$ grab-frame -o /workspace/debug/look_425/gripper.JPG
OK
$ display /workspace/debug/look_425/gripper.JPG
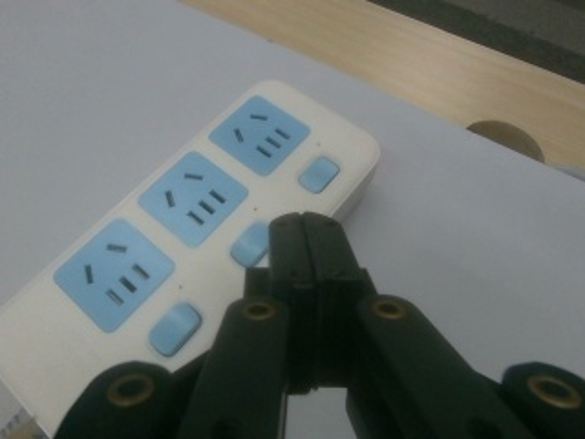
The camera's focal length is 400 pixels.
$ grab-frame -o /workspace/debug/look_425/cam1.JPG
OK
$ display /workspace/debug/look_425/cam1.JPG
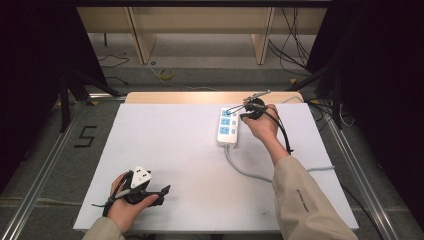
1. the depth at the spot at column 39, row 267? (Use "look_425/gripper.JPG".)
174 millimetres.
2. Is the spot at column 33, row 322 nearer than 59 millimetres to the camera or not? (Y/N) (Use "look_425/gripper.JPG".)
N.
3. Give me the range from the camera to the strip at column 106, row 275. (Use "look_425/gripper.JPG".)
144 millimetres.
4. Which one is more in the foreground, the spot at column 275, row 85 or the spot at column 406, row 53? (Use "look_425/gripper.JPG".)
The spot at column 275, row 85.
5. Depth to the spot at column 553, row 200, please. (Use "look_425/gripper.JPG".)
209 millimetres.
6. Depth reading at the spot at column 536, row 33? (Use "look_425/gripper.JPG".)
1302 millimetres.
